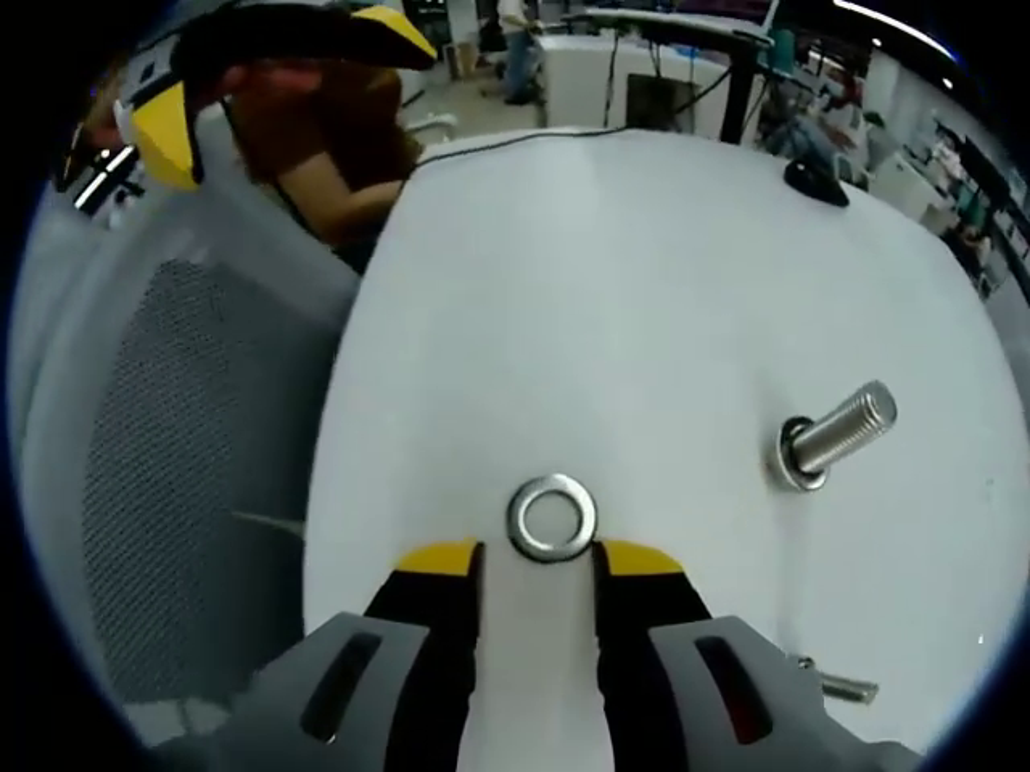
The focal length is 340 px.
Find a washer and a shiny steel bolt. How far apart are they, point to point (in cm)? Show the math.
Washer: pixel (538, 550), depth ≈ 12.2 cm
Shiny steel bolt: pixel (810, 446), depth ≈ 10.5 cm
Difference across the image ≈ 12.0 cm
Depth difference = 12.2 − 10.5 = 1.7 cm
Distance = √(difference across the image² + depth difference²) = √(12.0² + 1.7²) = 12.1 cm
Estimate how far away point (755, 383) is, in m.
0.148
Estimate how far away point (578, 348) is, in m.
0.166
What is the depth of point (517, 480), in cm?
13.9
